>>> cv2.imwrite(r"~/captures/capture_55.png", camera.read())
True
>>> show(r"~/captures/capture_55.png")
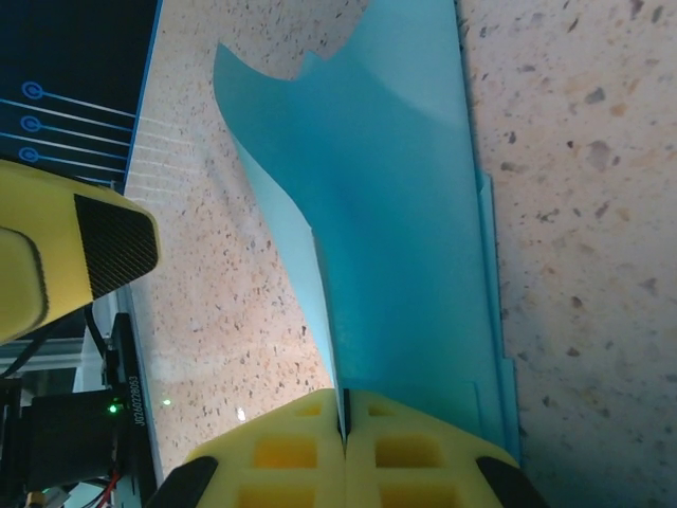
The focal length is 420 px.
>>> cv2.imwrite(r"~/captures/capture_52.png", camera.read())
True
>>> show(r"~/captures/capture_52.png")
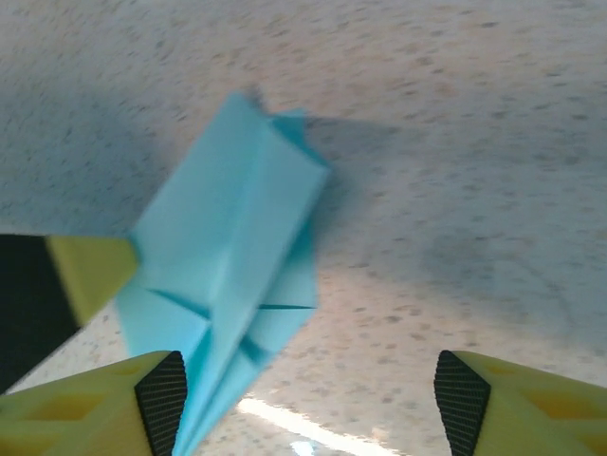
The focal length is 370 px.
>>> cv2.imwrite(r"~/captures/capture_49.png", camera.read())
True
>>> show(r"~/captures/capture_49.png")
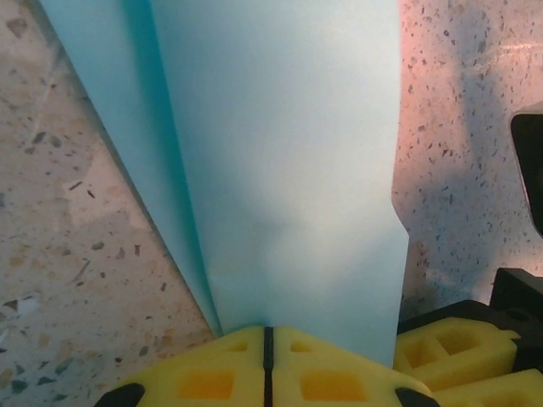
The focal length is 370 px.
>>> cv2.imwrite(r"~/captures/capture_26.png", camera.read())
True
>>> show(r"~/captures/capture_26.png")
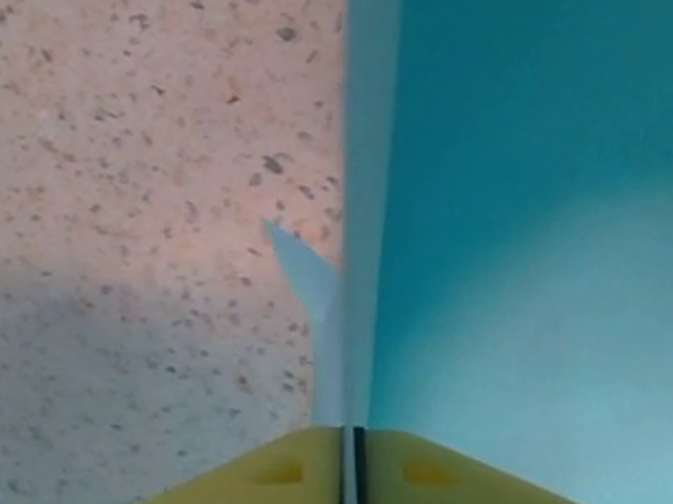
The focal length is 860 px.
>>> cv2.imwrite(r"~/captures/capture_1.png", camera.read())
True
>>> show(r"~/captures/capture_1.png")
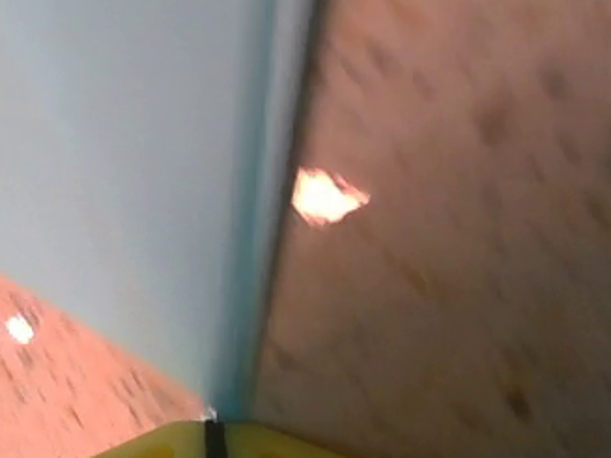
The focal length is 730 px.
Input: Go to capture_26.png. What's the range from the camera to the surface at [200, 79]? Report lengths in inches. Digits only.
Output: 7.0
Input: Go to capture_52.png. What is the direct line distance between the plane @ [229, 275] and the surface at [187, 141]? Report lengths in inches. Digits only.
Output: 3.3
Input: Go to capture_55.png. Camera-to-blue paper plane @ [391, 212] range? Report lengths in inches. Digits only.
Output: 4.1
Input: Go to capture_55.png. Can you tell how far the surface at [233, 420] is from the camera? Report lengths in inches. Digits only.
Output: 7.1
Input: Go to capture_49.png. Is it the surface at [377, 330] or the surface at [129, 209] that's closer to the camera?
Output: surface at [129, 209]
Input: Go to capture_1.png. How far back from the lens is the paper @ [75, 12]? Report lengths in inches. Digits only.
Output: 3.2
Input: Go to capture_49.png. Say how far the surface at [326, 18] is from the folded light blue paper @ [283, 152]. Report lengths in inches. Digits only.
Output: 1.3
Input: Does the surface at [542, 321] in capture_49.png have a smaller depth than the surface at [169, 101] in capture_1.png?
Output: no
